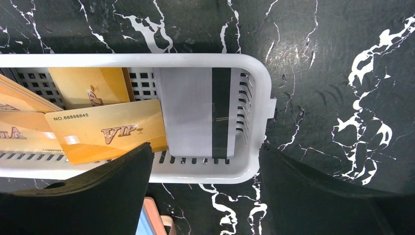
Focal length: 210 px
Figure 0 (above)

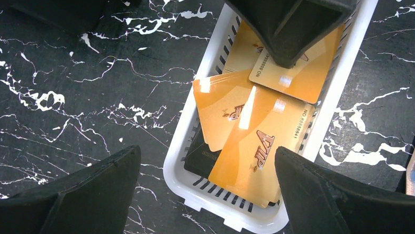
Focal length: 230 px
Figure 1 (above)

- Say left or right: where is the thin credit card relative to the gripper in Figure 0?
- Left.
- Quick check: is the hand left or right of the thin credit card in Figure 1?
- Left.
